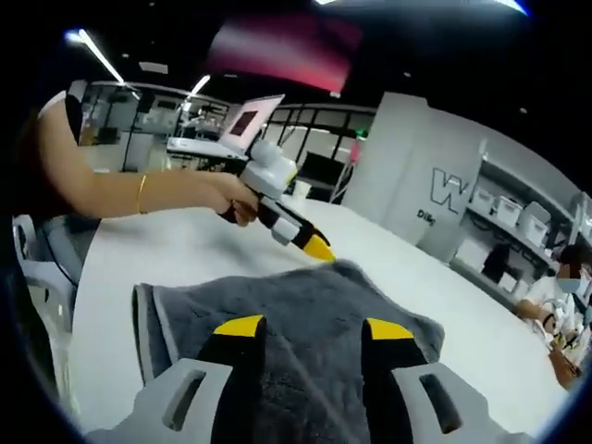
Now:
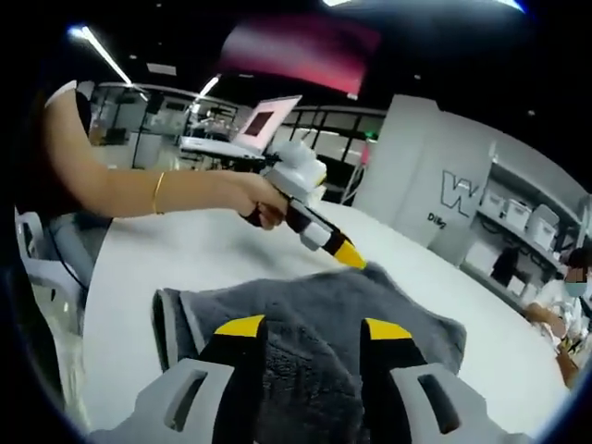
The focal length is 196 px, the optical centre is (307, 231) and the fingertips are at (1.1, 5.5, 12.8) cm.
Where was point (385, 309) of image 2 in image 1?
[358, 306]
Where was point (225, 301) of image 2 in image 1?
[196, 296]
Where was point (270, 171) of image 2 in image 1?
[245, 170]
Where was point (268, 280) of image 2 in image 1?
[241, 277]
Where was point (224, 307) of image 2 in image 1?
[194, 302]
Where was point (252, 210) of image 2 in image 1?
[227, 208]
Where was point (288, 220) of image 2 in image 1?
[260, 216]
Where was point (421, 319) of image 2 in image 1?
[396, 317]
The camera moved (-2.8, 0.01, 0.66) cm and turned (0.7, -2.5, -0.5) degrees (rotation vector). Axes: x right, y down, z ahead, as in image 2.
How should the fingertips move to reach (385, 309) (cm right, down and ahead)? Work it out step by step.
Same point in image 1: (358, 306)
Lens distortion: too large to triangulate
Estimated depth ≈ 24.1 cm
Right of the camera ≈ 10.7 cm
Down from the camera ≈ 10.8 cm
From the fingertips = (right, down, depth) − fingertips = (10.7, 10.8, 24.1) − (1.1, 5.5, 12.8) = (9.6, 5.3, 11.3) cm
Between the fingers? no
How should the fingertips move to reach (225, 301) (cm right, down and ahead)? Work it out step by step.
Same point in image 1: (196, 296)
Lens distortion: too large to triangulate
Estimated depth ≈ 16.7 cm
Right of the camera ≈ -7.9 cm
Down from the camera ≈ 6.7 cm
From the fingertips = (right, down, depth) − fingertips = (-7.9, 6.7, 16.7) − (1.1, 5.5, 12.8) = (-9.0, 1.2, 3.9) cm
Between the fingers? no
